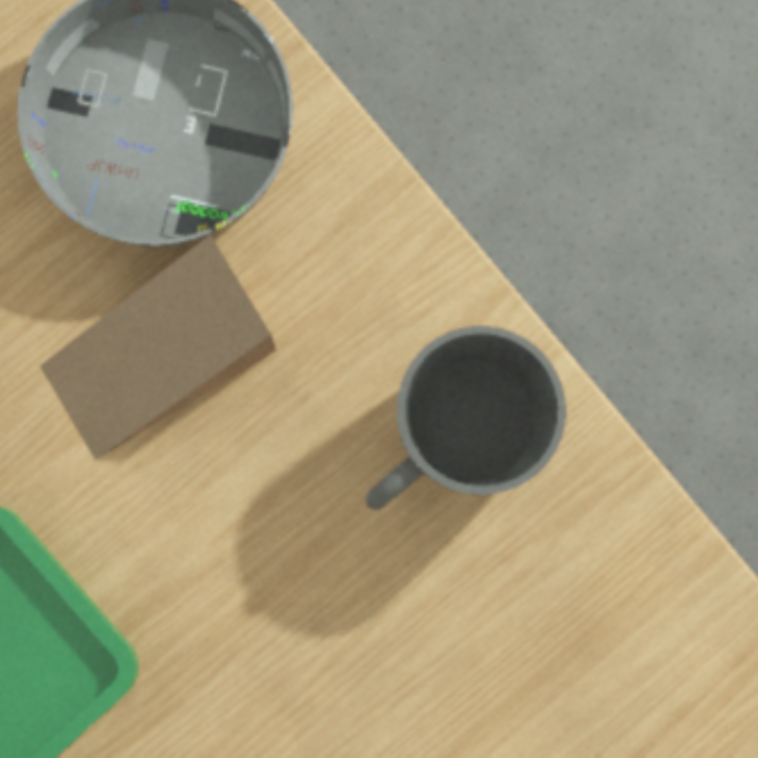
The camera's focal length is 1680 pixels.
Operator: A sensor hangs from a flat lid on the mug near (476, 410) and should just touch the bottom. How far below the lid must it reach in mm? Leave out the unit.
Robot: 55
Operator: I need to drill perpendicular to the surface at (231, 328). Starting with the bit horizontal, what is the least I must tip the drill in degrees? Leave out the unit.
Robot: 61
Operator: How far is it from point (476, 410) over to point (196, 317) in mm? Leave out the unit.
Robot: 140
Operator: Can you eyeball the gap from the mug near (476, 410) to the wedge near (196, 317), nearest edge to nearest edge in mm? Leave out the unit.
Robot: 61
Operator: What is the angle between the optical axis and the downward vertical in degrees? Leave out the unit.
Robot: 6
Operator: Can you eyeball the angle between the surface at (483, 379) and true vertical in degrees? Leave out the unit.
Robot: 90
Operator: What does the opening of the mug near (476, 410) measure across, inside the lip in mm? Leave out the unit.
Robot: 67
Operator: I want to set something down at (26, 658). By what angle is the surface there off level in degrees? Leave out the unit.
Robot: 0
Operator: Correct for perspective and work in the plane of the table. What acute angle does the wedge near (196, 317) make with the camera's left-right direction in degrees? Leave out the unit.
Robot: 32
